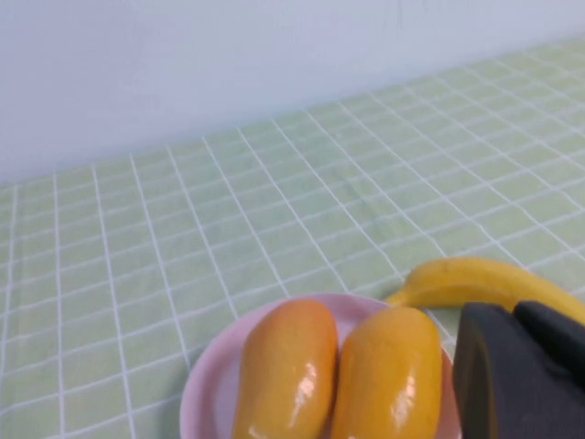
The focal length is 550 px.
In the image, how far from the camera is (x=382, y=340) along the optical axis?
0.338m

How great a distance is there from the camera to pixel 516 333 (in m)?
0.094

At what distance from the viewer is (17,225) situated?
2.063ft

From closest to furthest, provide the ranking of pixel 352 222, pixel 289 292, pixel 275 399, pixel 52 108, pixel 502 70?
pixel 275 399, pixel 289 292, pixel 352 222, pixel 52 108, pixel 502 70

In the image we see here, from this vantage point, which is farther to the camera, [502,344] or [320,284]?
[320,284]

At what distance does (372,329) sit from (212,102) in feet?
1.455

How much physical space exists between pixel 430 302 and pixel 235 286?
169 millimetres

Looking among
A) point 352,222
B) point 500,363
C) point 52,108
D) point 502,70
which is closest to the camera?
point 500,363

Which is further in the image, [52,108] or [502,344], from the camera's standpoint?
[52,108]

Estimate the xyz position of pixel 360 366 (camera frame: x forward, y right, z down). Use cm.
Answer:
(33.2, 4.0, 8.8)

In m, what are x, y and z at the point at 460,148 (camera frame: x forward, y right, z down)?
(0.618, 0.185, -0.078)

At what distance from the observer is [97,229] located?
0.598 m

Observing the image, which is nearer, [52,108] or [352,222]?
[352,222]

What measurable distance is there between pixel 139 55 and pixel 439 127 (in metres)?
0.360

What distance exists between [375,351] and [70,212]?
437 millimetres

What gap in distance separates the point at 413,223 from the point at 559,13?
45.0 centimetres

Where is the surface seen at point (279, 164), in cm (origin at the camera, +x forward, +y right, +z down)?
(65.4, -1.6, -6.5)

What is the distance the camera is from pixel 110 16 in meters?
0.617

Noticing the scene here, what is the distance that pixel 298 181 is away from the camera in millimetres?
616

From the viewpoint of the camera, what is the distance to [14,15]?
1.936 feet

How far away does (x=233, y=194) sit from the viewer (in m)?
0.615

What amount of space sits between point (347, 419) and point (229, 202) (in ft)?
1.089

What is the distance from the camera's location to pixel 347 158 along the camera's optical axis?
25.18 inches
